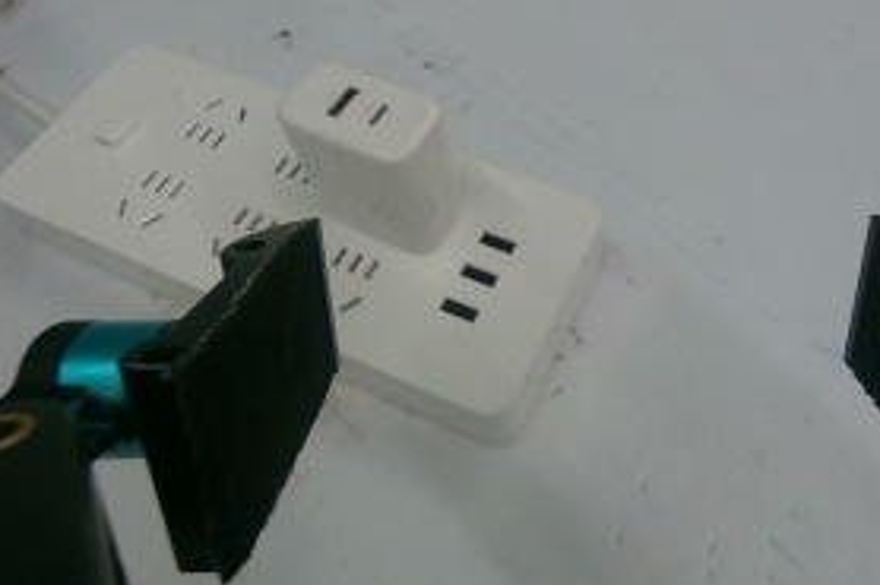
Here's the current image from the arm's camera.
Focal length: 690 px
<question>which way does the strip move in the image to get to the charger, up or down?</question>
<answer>up</answer>
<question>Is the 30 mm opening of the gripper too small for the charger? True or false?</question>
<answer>true</answer>
